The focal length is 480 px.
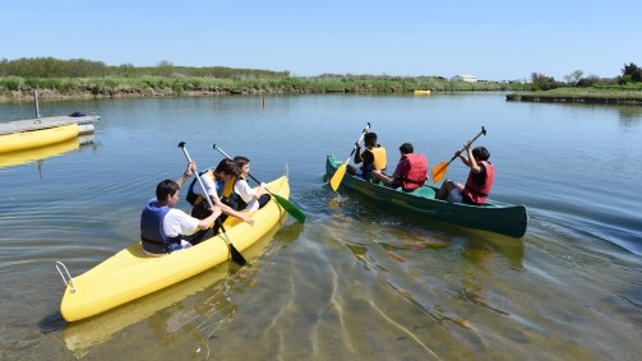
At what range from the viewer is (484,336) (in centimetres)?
511

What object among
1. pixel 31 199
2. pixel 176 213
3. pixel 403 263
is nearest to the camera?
pixel 176 213

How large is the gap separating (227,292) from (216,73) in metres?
57.1

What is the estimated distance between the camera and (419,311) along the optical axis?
5652 mm

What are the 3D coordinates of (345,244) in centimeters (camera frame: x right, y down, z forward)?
(40, 105, 795)

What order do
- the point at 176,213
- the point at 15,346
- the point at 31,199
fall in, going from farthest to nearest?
the point at 31,199, the point at 176,213, the point at 15,346

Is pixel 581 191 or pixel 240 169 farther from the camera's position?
pixel 581 191

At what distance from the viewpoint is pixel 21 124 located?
18872mm

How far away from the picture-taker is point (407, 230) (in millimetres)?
8600

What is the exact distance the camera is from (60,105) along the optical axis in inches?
1331

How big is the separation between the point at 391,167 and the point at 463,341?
9.85 m

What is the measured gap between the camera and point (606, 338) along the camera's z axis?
5093 mm

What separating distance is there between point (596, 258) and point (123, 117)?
25.3m

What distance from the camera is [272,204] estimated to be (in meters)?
8.58

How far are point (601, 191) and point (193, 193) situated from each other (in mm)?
9391

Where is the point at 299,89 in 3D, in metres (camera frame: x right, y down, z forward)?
(-2.50, -10.49, 55.74)

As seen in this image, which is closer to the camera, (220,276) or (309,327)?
(309,327)

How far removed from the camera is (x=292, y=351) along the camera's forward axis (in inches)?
188

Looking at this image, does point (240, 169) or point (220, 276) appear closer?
point (220, 276)

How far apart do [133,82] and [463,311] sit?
4325 centimetres

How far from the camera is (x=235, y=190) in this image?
26.5 ft

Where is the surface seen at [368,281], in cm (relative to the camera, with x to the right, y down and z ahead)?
(64, 136, 650)

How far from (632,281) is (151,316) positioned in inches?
245
